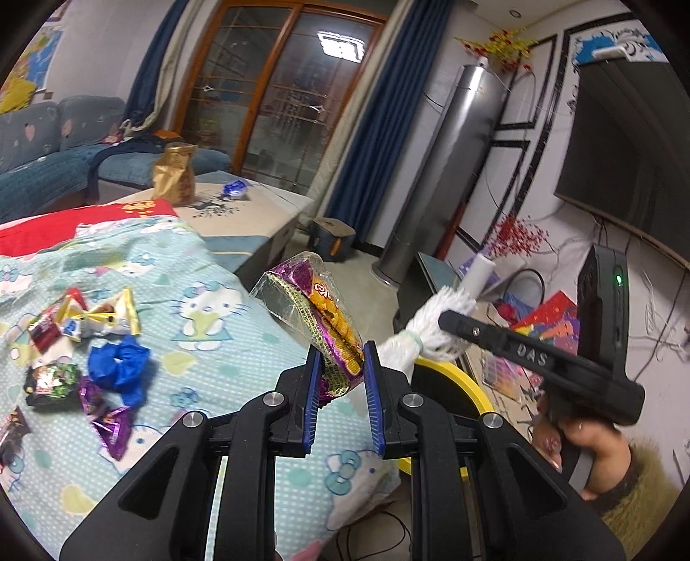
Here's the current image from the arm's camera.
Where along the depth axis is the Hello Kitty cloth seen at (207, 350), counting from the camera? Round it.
~26 centimeters.

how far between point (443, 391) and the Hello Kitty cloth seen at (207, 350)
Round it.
~44 centimeters.

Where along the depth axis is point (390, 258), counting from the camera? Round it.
~192 centimeters.

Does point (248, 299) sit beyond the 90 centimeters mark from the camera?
No.

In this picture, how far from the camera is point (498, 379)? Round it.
~58 centimeters.

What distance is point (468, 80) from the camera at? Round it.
~126 centimeters.

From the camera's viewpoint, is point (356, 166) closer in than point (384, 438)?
No.

